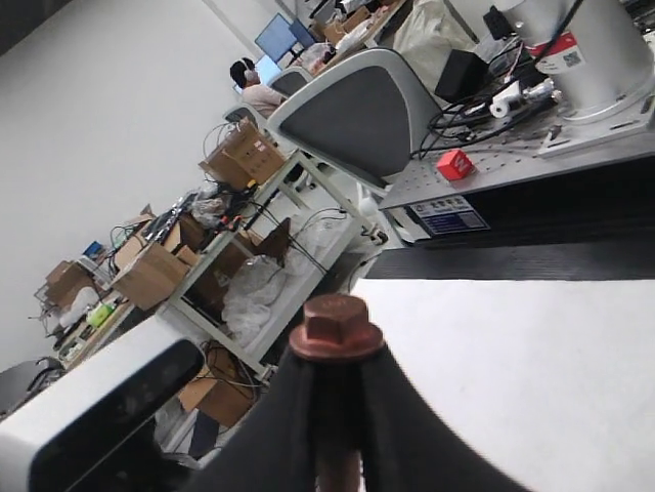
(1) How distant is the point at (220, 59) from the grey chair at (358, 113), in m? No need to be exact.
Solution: 3.2 m
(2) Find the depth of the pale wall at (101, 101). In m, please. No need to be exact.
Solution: 3.8 m
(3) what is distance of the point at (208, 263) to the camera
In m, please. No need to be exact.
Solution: 2.4 m
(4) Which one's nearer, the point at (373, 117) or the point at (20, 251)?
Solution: the point at (373, 117)
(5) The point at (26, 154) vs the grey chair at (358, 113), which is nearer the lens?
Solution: the grey chair at (358, 113)
